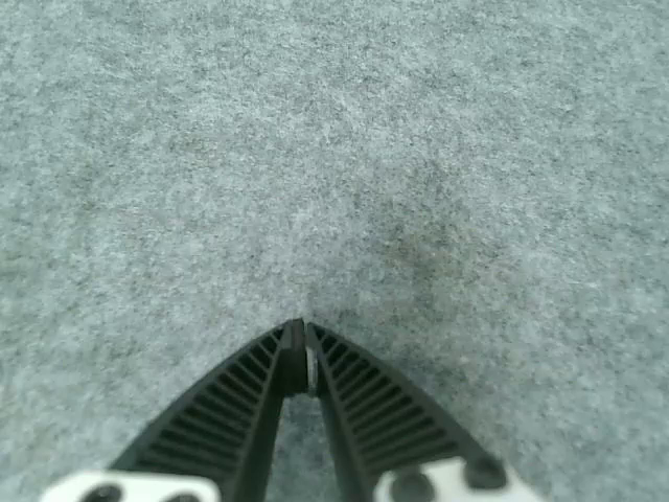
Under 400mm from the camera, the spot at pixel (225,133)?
yes
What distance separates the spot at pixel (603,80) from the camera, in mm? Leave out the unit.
229
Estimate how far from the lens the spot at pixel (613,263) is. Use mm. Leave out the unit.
190
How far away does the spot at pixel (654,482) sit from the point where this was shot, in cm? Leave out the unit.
15.9
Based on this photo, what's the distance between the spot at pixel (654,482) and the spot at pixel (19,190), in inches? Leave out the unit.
9.4
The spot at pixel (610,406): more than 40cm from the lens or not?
no
